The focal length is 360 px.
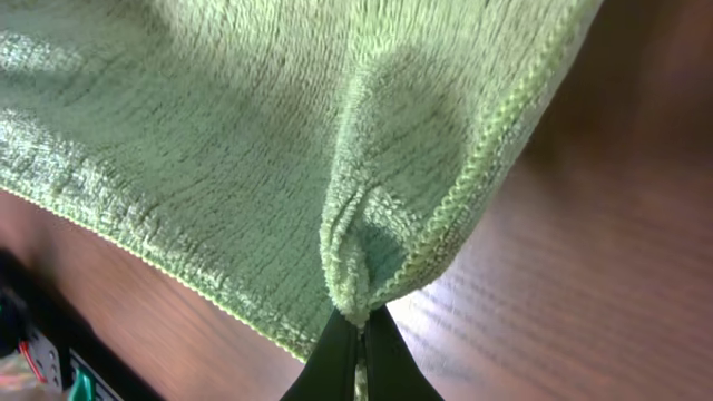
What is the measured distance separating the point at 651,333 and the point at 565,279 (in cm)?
3.1

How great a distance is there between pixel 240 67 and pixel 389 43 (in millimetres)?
71

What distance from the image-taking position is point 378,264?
0.308ft

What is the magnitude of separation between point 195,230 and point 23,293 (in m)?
0.419

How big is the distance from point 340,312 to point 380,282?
12 mm

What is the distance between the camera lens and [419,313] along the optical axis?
6.66 inches

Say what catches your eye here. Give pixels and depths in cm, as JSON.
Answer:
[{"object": "cloth", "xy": [244, 145], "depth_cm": 15.5}]

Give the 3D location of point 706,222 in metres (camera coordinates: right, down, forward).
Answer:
(0.109, 0.007, 0.111)

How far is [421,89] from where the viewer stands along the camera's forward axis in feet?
0.391

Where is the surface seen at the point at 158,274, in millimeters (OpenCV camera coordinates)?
(-150, 59, 277)

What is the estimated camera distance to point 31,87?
0.560 ft

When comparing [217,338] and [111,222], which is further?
[217,338]

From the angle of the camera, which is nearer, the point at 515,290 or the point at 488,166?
the point at 488,166

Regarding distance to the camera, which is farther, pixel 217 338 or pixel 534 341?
pixel 217 338

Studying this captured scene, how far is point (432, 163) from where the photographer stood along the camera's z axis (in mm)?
106

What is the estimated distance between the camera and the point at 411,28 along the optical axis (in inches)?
5.00

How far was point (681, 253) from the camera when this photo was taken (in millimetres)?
115

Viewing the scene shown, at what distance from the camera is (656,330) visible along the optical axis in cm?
12.4
